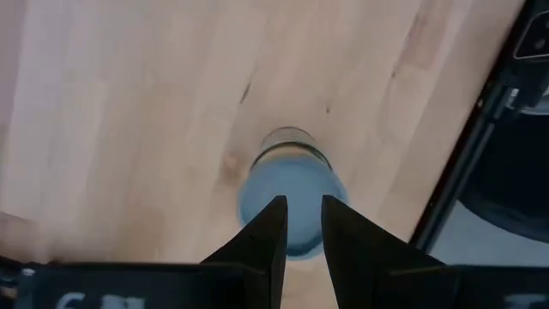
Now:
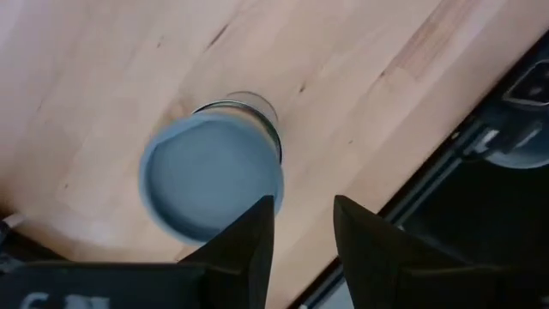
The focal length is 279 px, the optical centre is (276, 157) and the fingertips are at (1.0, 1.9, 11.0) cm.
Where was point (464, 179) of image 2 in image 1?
[504, 140]
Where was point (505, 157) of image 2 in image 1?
[536, 109]
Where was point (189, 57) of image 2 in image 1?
[227, 116]
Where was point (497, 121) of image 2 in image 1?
[515, 80]
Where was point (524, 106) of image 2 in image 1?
[535, 59]
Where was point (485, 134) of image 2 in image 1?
[508, 93]
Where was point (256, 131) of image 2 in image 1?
[310, 160]
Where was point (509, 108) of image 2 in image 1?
[523, 65]
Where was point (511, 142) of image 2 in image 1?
[535, 96]
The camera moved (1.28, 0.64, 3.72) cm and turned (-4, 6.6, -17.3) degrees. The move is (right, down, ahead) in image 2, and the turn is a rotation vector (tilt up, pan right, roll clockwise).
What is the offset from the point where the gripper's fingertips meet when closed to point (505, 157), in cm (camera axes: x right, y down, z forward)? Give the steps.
In image 1: (536, 109)
Lens distortion: small
Without the rotation = (536, 109) rotated by (4, -6.6, 17.3) degrees = (488, 163)
Parallax in x = 488 - 505 = -17 px
Pixels from centre = 488 - 276 = 212 px
Depth = (focal length · move right - pixels from centre · move ahead) / parallax = (279 · 1.28 - 212 · 3.72) / (-17) = (357.12 - 788.64) / (-17) = -431.52 / (-17) = 25.4 cm
Right of the camera ≈ 21.2 cm
Down from the camera ≈ 0.0 cm
Offset = (right, down, depth) - fingertips = (21.2, 0.0, 25.4) - (1.0, 1.9, 11.0) = (20.2, -1.9, 14.4) cm
Between the fingers? no
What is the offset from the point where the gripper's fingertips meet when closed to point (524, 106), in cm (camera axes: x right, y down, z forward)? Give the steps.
In image 1: (535, 59)
Lens distortion: small
Without the rotation = (535, 59) rotated by (4, -6.6, 17.3) degrees = (503, 119)
Parallax in x = 503 - 524 = -21 px
Pixels from centre = 503 - 276 = 227 px
Depth = (focal length · move right - pixels from centre · move ahead) / parallax = (279 · 1.28 - 227 · 3.72) / (-21) = (357.12 - 844.44) / (-21) = -487.32 / (-21) = 23.2 cm
Right of the camera ≈ 20.9 cm
Down from the camera ≈ -4.4 cm
Offset = (right, down, depth) - fingertips = (20.9, -4.4, 23.2) - (1.0, 1.9, 11.0) = (19.9, -6.3, 12.2) cm
Between the fingers? no
